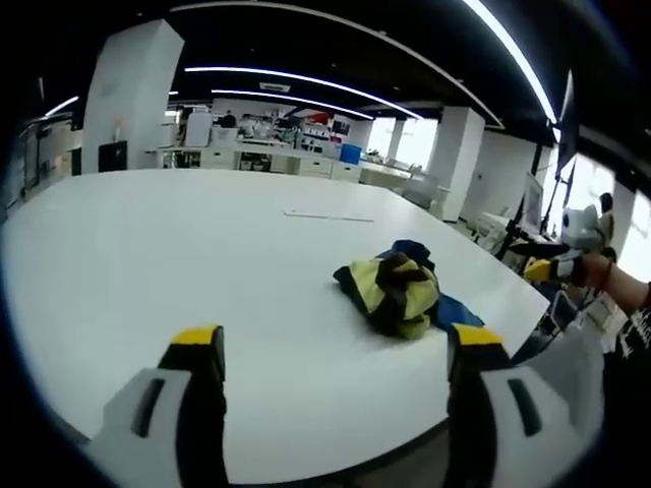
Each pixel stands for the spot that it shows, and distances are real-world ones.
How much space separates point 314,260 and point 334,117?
22.576 ft

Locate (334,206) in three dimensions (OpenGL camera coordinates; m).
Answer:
(0.003, 0.111, -0.759)

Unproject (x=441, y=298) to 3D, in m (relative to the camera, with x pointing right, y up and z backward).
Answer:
(0.206, -0.114, -0.358)

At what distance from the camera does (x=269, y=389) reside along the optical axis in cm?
16.9

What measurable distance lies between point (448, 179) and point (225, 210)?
4.599 meters

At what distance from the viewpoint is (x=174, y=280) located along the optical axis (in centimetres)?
26.3

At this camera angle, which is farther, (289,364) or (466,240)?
(466,240)

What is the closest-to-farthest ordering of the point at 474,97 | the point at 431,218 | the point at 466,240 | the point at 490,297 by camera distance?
the point at 490,297 < the point at 466,240 < the point at 431,218 < the point at 474,97

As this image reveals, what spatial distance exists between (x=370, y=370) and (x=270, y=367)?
0.116 metres

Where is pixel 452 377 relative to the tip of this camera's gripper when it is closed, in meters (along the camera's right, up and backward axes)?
(0.057, -0.014, 0.053)

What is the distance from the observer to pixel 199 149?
1869 millimetres

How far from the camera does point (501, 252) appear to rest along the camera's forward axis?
81.3cm

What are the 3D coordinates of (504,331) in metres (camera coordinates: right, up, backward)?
(0.341, -0.188, -0.295)

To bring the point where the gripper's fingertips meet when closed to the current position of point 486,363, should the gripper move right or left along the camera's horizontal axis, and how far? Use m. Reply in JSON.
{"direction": "right", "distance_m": 0.065}

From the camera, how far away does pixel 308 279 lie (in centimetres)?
35.8

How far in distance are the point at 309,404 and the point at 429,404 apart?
0.138 m

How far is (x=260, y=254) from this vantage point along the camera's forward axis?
0.392 meters

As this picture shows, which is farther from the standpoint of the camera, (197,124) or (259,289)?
(197,124)

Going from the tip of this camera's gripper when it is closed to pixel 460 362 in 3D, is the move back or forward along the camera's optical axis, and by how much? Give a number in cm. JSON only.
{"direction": "back", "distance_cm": 5.5}

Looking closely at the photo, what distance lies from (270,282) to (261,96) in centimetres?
723.7

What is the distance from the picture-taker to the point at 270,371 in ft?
0.623

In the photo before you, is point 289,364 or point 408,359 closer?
point 289,364

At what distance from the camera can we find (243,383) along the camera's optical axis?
0.546 feet

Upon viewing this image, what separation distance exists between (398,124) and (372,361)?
23.347ft

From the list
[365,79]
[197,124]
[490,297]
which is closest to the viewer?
[490,297]

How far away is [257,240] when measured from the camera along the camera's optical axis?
0.436m

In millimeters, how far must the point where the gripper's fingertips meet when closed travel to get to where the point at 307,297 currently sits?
197
